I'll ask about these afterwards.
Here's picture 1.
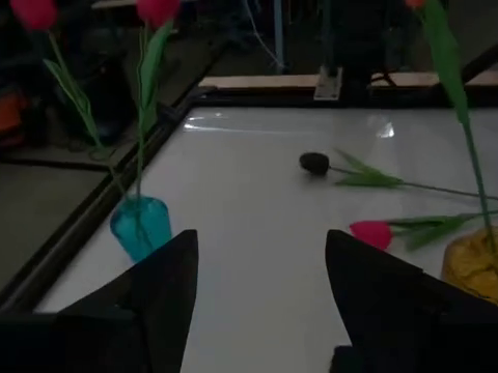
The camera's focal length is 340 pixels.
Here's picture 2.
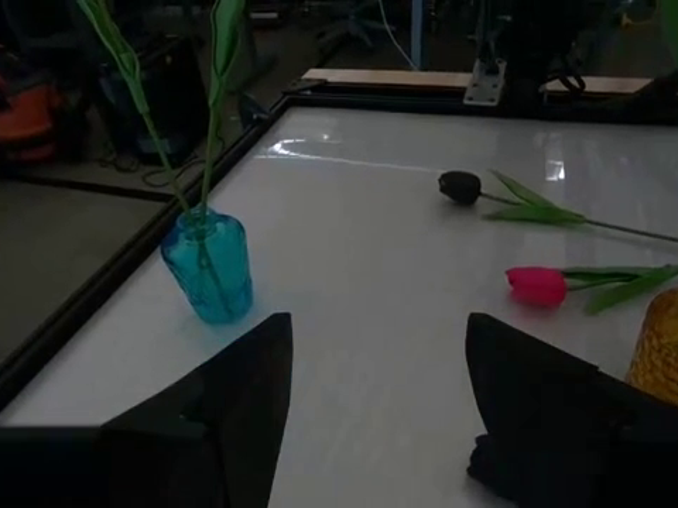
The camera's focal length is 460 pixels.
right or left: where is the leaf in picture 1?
left
